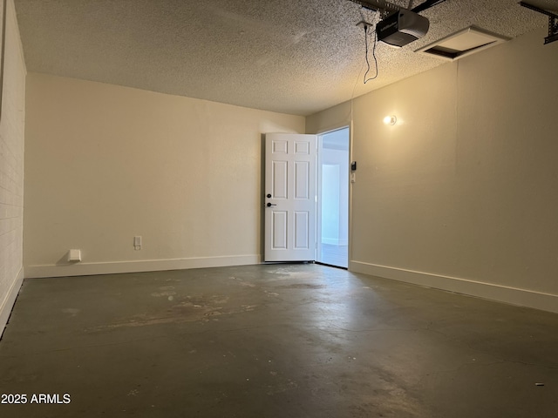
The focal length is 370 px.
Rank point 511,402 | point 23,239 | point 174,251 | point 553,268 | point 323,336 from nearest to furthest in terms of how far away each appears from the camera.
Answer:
point 511,402 → point 323,336 → point 553,268 → point 23,239 → point 174,251

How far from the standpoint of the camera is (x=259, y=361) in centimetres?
197

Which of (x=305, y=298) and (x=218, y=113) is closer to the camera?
(x=305, y=298)

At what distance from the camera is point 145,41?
3.53 meters

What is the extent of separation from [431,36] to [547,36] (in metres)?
0.93

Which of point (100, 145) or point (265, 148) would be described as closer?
point (100, 145)

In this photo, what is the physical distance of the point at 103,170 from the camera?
15.7ft

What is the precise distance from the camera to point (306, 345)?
2.23 m

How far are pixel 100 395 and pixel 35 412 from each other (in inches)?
9.3

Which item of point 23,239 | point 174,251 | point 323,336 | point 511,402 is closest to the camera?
point 511,402

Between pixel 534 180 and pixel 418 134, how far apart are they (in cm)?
139

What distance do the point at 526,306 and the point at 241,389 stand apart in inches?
110

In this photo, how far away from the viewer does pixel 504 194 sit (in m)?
3.44

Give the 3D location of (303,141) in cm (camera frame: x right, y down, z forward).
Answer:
(40, -110, 596)

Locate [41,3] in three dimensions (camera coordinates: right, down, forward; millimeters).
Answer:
(-1881, -1633, 2908)

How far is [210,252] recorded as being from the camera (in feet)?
18.1

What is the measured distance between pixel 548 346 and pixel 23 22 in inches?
185

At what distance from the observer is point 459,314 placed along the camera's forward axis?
2951 millimetres

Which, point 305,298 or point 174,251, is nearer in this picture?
point 305,298

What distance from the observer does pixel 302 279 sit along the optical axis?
177 inches

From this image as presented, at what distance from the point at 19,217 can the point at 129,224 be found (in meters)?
1.25

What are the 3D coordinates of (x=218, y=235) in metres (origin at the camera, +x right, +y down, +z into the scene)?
(-0.92, 0.40, 5.59)

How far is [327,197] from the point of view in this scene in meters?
10.3
